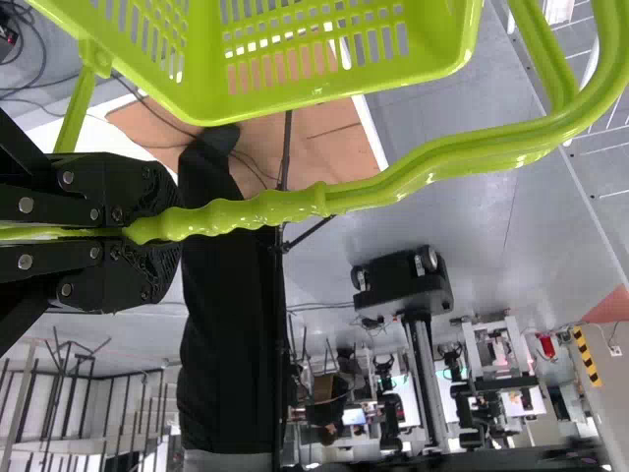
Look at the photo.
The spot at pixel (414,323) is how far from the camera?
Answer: Estimated at 2.677 m.
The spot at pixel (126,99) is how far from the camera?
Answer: Estimated at 1.195 m.
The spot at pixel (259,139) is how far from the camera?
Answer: Estimated at 1.352 m.
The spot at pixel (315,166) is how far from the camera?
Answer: Estimated at 1.489 m.
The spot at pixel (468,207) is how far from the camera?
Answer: Estimated at 2.051 m.
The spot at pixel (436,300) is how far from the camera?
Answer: Estimated at 2.504 m.
